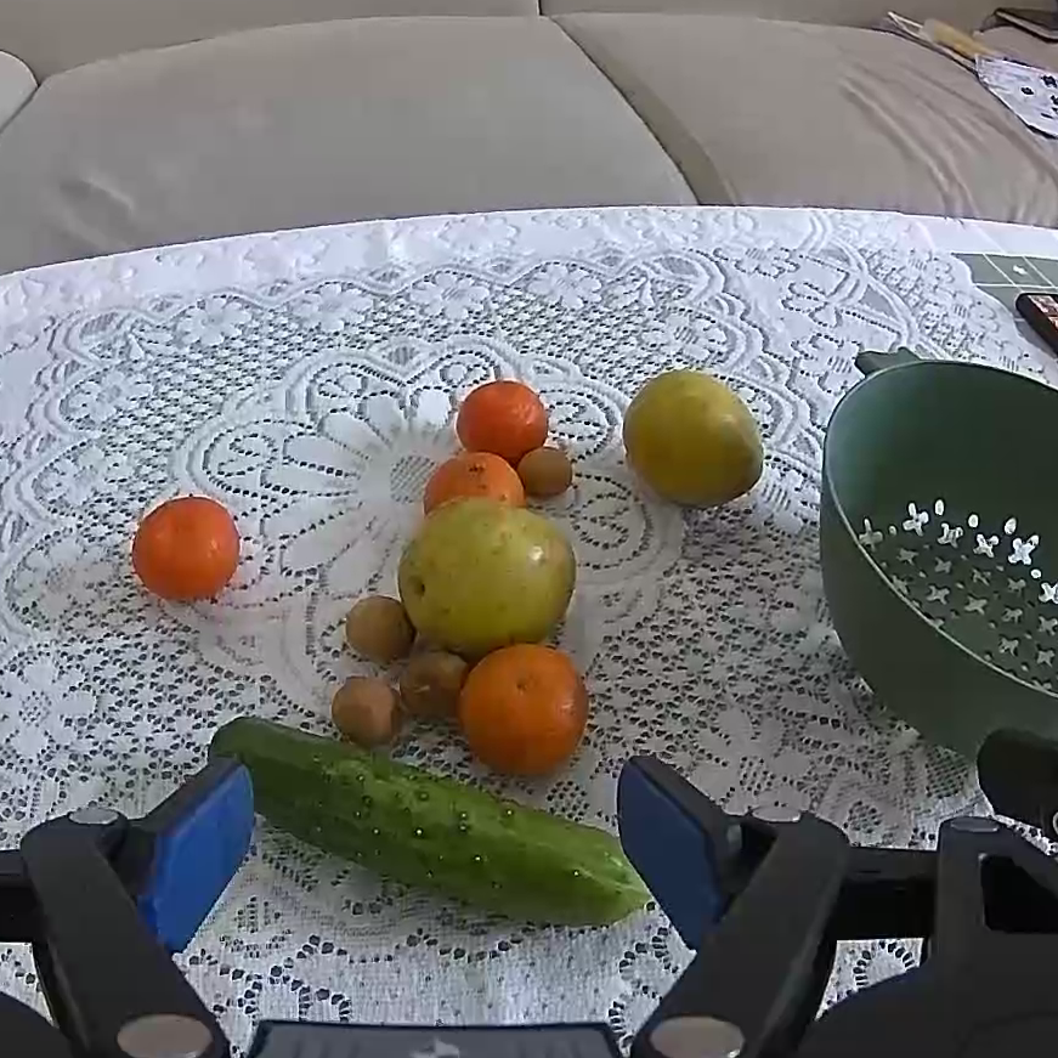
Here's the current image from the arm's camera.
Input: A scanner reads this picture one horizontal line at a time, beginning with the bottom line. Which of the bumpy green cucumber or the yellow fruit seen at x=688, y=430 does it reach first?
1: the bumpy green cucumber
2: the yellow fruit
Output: 1: the bumpy green cucumber
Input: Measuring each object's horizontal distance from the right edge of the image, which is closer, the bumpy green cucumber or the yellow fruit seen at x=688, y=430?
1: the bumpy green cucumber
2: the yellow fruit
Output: 2: the yellow fruit
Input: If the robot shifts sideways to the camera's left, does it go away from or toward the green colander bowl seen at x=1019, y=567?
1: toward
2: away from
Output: 2: away from
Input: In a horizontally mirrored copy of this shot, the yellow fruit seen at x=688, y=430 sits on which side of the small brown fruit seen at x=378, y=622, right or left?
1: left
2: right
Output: 1: left
